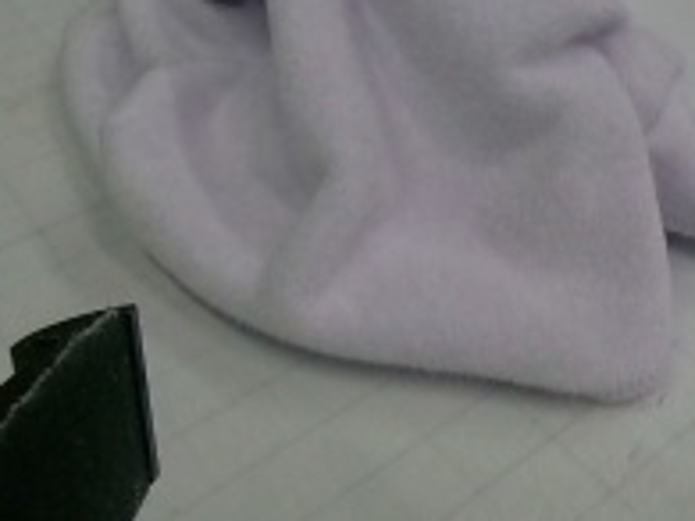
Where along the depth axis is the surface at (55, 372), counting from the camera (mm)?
77 mm

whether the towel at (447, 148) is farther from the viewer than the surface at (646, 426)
yep

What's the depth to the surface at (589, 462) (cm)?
17.9 cm

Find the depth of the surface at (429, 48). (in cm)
21.8 cm

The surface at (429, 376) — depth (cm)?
20.1 cm

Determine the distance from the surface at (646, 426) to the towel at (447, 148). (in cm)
9.2 cm

